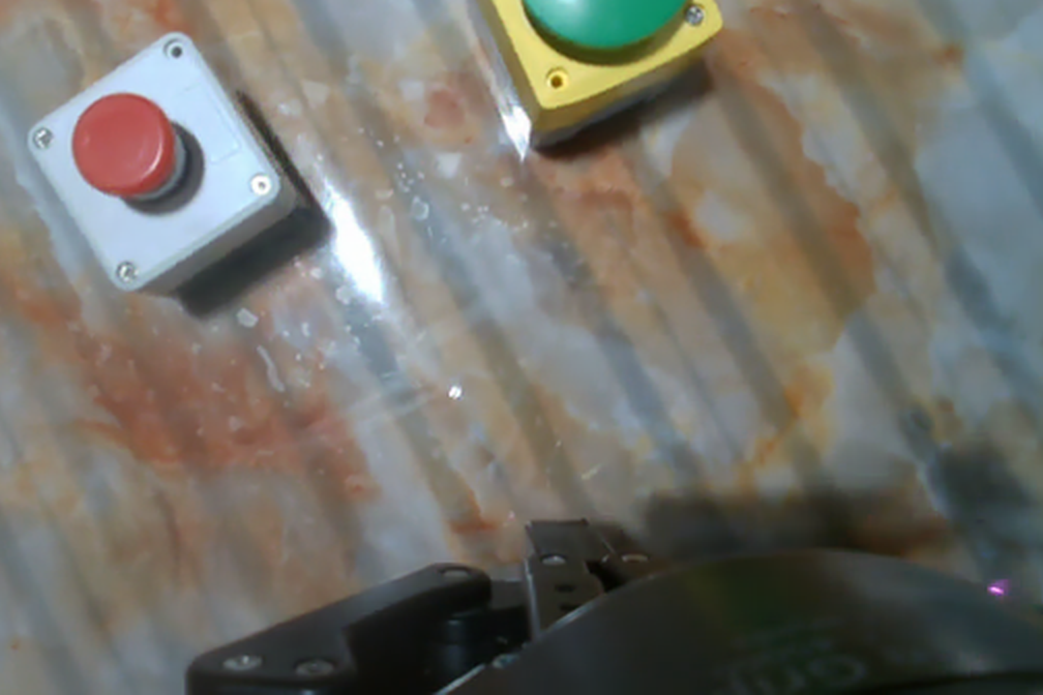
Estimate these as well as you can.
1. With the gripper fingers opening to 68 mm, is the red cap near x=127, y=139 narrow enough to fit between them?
yes
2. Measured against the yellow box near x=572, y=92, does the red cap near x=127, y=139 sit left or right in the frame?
left
